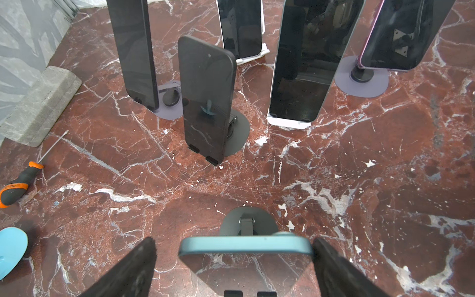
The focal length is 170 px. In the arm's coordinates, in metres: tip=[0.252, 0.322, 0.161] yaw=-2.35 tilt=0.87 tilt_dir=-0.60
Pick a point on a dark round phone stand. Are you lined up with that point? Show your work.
Dark round phone stand: pixel (267, 221)
Where the gripper would land if it went straight down: (229, 245)
Gap right in the image ≈ 0.023 m
Gap up in the image ≈ 0.012 m
Image right, in the arm's axes = (cos(yaw), sin(yaw)) = (cos(-2.35), sin(-2.35)) = (-0.703, -0.711)
Image up, in the arm's axes = (-sin(yaw), cos(yaw)) = (0.711, -0.703)
Move = gap right × image right + gap up × image up = 0.023 × (-0.703, -0.711) + 0.012 × (0.711, -0.703) = (-0.008, -0.025) m
Goal = tip + move = (0.252, 0.322) + (-0.008, -0.025) = (0.244, 0.297) m
Length of the move = √((-0.008)² + (-0.025)²) = 0.026 m
Lined up (within 0.02 m)? 0.026 ≥ 0.02, so no
